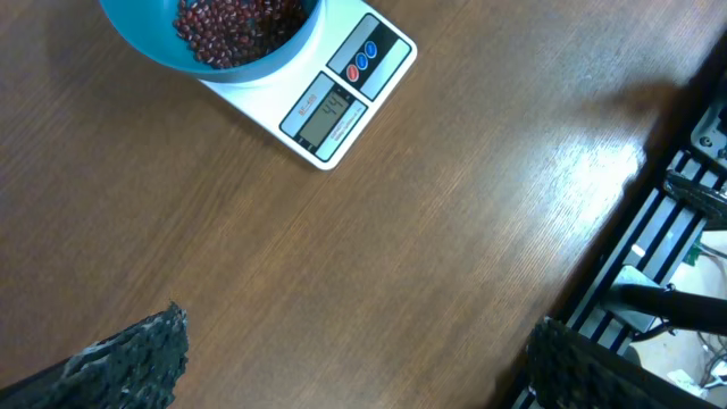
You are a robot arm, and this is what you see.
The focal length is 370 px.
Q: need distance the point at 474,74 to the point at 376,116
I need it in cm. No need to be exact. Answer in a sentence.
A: A straight line from the point at 474,74 to the point at 376,116 would be 11 centimetres long.
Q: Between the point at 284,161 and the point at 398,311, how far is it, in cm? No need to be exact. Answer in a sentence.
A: distance from the point at 398,311 to the point at 284,161 is roughly 18 centimetres
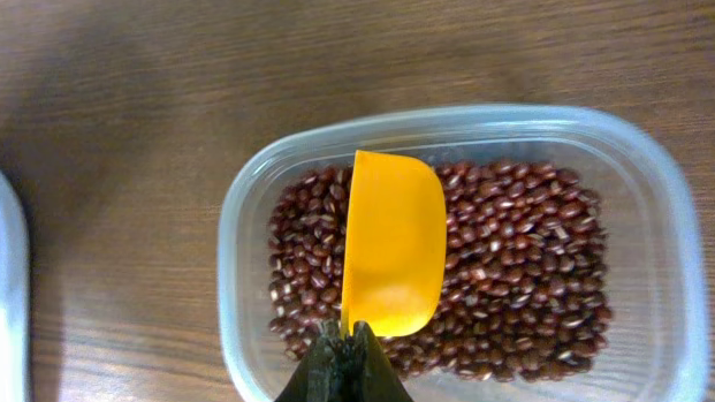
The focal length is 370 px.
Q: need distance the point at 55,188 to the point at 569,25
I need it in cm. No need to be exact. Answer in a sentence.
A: A straight line from the point at 55,188 to the point at 569,25 would be 34 centimetres long.
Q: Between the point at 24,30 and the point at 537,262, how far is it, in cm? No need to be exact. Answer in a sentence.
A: distance from the point at 537,262 to the point at 24,30 is roughly 39 centimetres
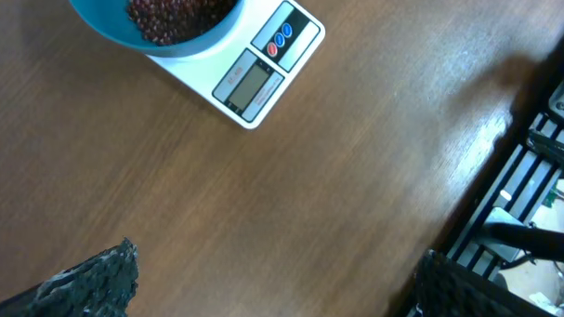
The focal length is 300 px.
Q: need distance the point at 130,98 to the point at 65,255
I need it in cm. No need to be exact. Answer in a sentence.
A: A straight line from the point at 130,98 to the point at 65,255 would be 19 centimetres long.
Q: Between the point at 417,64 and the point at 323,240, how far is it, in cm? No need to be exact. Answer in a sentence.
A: distance from the point at 323,240 to the point at 417,64 is roughly 24 centimetres
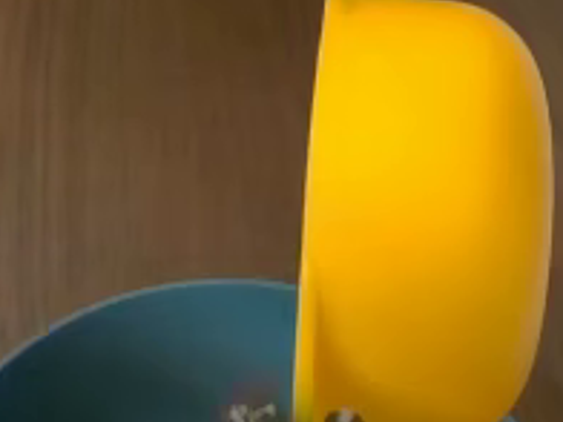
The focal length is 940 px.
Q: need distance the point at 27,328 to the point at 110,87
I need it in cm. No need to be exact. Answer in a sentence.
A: A straight line from the point at 27,328 to the point at 110,87 would be 17 centimetres long.
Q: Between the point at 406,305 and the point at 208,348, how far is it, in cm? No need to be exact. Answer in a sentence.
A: distance from the point at 208,348 to the point at 406,305 is roughly 20 centimetres
